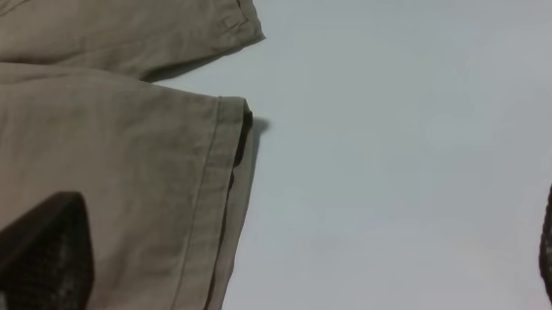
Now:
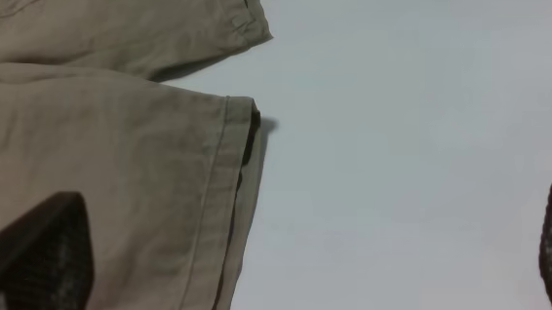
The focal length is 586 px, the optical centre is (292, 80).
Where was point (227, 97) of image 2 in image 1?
[220, 98]
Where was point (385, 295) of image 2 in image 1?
[377, 295]
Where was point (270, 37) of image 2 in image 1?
[263, 37]
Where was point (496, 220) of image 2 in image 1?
[487, 220]
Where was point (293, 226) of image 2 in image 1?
[284, 226]
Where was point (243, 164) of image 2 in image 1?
[235, 164]
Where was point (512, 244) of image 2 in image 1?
[503, 244]
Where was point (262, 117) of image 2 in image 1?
[255, 117]
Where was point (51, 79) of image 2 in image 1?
[42, 79]
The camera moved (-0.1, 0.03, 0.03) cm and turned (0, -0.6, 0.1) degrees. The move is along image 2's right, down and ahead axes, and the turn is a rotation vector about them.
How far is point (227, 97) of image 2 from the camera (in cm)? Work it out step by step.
Match in image 1: (220, 98)
Lens distortion: small
Corrected for the turn = (220, 98) rotated by (0, 0.6, -0.1) degrees = (226, 98)
Disparity in x = 226 - 227 = -1 px, too small to triangulate
Estimated depth ≈ 42.5 cm
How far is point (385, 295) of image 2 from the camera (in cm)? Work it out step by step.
Match in image 1: (377, 295)
Lens distortion: small
Corrected for the turn = (377, 295) rotated by (0, 0.6, -0.1) degrees = (384, 295)
Disparity in x = 384 - 385 = -1 px, too small to triangulate
Estimated depth ≈ 33.0 cm
